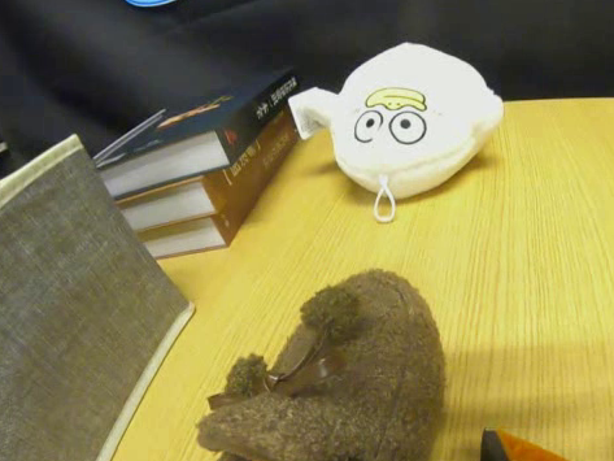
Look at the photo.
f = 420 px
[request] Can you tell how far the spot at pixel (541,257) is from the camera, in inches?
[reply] Close to 9.4 inches.
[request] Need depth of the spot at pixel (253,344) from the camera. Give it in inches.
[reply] Maybe 10.5 inches.
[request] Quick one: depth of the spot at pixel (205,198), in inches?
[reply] Depth: 14.7 inches.
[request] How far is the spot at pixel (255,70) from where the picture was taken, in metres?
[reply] Approximately 0.700 metres.
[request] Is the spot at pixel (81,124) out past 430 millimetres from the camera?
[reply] yes
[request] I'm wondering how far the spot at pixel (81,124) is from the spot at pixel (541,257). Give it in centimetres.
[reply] I'd say 93.8 centimetres.
